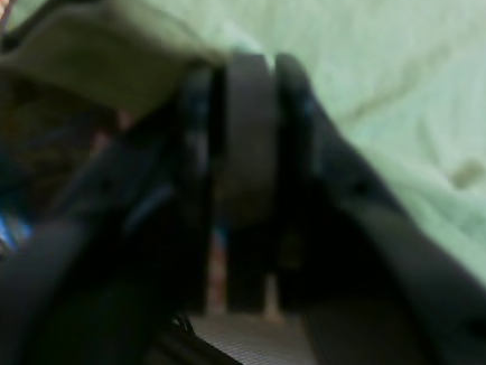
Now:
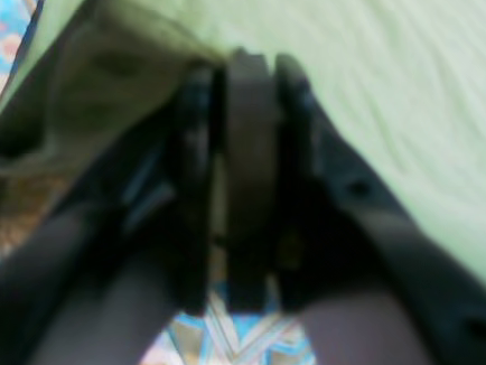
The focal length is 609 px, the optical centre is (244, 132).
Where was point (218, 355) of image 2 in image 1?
hidden
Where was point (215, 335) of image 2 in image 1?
hidden
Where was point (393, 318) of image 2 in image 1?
on the gripper
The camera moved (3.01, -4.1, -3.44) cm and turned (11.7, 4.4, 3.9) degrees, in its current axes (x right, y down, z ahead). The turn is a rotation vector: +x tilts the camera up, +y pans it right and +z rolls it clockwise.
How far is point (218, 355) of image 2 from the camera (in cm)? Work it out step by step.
Same point in image 1: hidden, so can't triangulate
Estimated depth ~ 26.9 cm
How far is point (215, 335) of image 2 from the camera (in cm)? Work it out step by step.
Same point in image 1: hidden, so can't triangulate
Estimated depth ~ 27.0 cm
